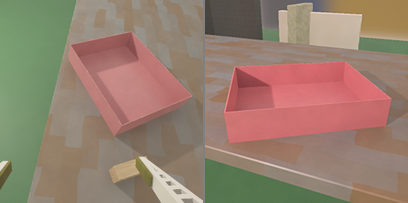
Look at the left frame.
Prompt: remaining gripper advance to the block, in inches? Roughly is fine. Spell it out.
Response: eight inches

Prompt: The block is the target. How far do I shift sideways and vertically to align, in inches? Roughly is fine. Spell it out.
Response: right by four inches; down by six inches

